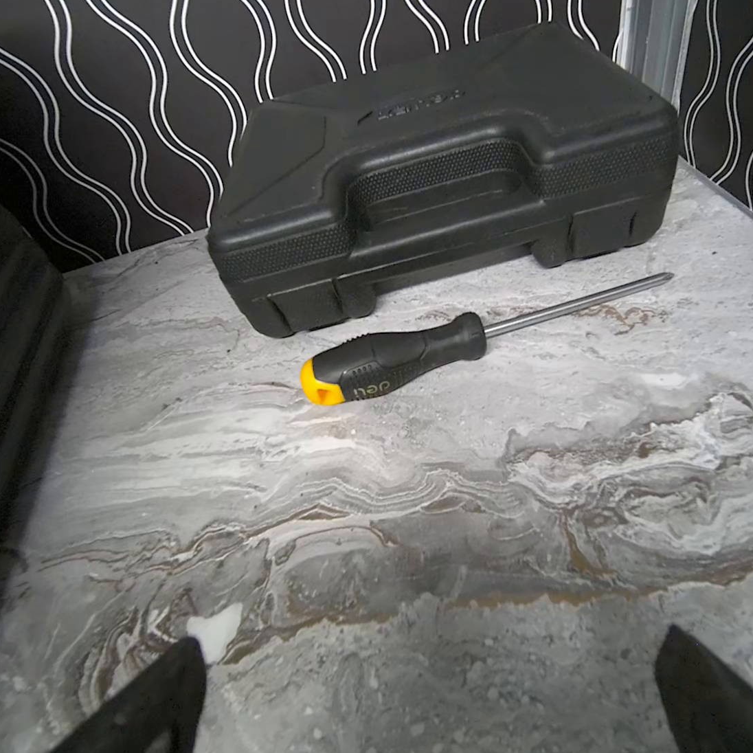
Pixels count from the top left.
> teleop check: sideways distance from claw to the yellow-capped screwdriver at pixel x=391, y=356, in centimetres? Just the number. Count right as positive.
-2.6
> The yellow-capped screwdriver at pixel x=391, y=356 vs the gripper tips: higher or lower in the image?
Higher.
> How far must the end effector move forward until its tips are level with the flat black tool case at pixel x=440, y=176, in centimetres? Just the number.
21.0
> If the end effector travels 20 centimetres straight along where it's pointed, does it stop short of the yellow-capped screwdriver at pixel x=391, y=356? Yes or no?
No.
